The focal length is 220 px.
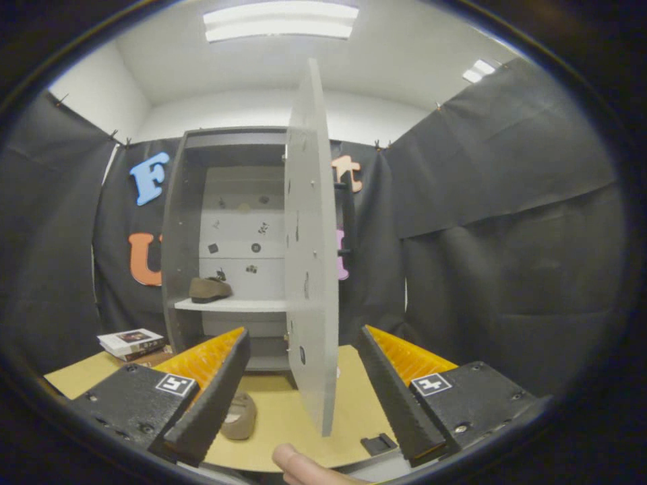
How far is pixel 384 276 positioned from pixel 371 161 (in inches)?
32.80

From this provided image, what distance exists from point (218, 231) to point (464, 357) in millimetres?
1342

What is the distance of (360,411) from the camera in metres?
0.42

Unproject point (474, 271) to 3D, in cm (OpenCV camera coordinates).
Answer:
(69.3, 14.1, 82.4)

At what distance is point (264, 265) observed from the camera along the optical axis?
0.83 meters

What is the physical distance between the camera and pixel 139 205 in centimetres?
88.5

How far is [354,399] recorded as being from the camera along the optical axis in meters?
0.48

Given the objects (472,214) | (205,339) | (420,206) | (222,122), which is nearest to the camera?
(205,339)

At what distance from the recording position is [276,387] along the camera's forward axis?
1.798 feet

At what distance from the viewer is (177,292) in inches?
21.43

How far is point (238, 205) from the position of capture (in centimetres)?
85.5

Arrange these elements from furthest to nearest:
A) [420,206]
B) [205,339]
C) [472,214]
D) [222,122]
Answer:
[222,122] > [420,206] > [472,214] > [205,339]

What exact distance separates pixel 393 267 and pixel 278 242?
73.6 cm

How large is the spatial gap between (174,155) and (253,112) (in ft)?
3.69

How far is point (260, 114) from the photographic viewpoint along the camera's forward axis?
67.21 inches

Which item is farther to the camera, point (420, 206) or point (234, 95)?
point (234, 95)

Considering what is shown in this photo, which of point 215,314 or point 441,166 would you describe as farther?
point 441,166

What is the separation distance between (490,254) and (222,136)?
1.17m

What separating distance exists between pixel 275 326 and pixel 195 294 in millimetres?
353

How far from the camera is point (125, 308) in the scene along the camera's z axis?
0.75 m

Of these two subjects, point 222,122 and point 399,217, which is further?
point 222,122

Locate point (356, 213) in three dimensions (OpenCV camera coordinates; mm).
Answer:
(192, -192, 1244)

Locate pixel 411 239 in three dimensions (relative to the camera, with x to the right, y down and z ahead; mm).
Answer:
(520, -24, 1233)
